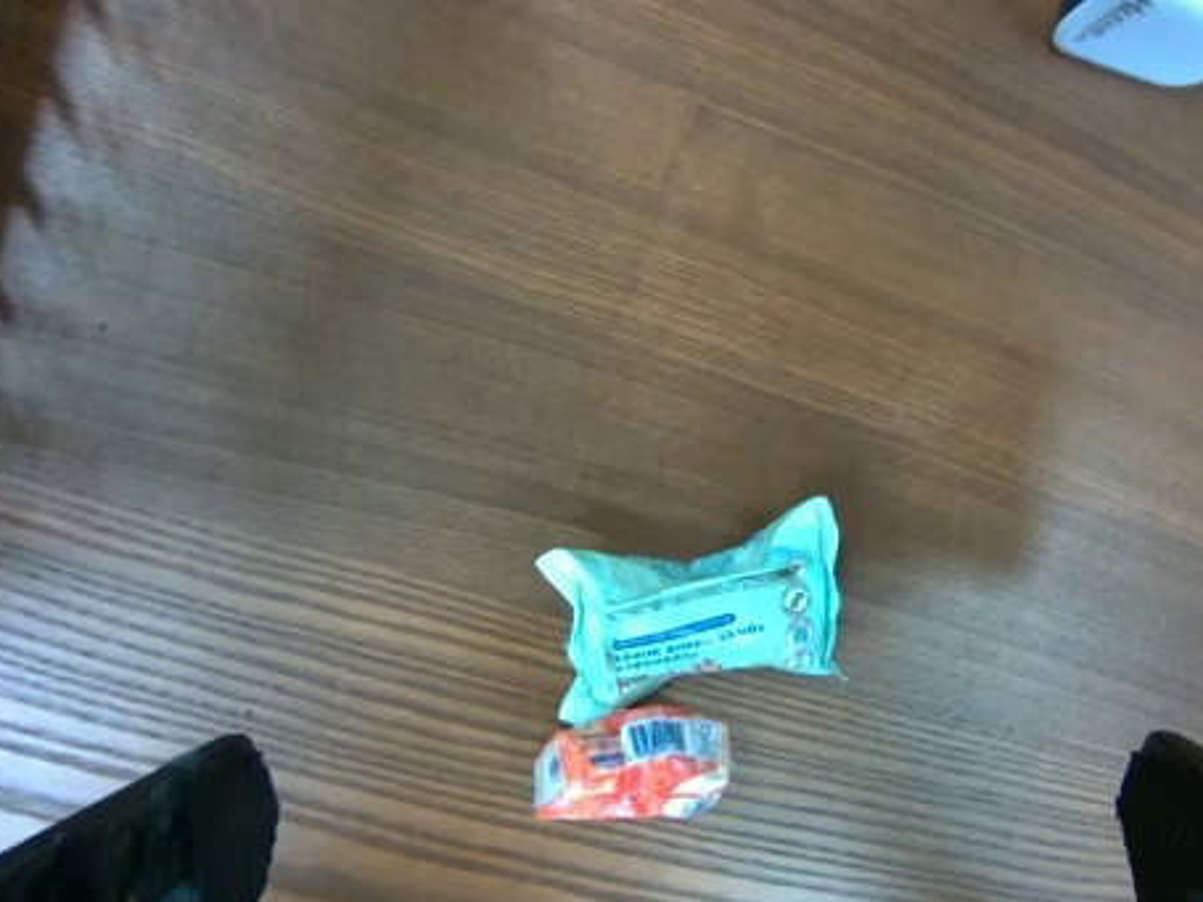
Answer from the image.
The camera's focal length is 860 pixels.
How wide does the orange packet located at (633, 768) measure (m)? Answer in JSON. -> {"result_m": 0.041}
How far into the scene is the orange packet located at (633, 768), counting from the camera (m)? Answer in JSON. -> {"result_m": 0.329}
So how far is the orange packet located at (633, 768) from the teal packet located at (701, 615) (m)? Answer in JSON. -> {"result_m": 0.064}
Give an estimate of the overall length of the orange packet located at (633, 768). I need it in m. Answer in JSON. -> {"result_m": 0.076}
